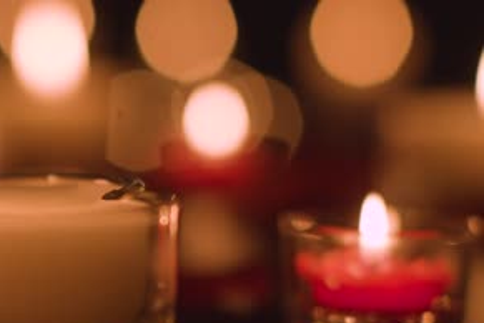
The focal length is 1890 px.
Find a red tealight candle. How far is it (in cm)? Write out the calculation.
Pixel: (376, 277)
Opposite edges: (288, 272), (464, 282)
Apparent span = √((464 − 288)² + (282 − 272)²) = 176 px
Actual span ≈ 4.6 cm
Distance = focal length × actual span ÷ apparent span = 1890 × 4.6 ÷ 176 = 49.4 cm
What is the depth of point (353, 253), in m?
0.502
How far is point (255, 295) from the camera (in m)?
0.525
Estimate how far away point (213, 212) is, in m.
0.574
